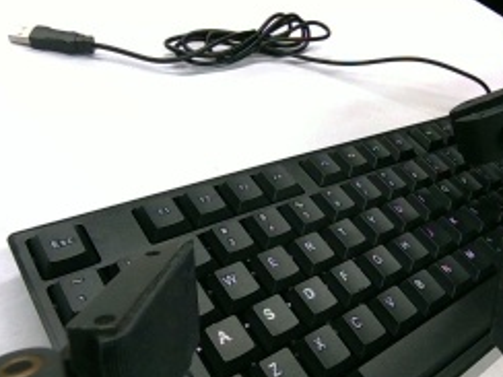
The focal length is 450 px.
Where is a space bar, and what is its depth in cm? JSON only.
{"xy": [396, 371], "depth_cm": 16.2}
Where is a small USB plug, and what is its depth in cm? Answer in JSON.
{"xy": [42, 38], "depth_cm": 26.5}
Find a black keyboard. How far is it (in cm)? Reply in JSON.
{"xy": [349, 233], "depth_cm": 19.8}
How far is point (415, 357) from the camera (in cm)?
16.8
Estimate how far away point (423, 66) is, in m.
0.396
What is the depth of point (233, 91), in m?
0.292
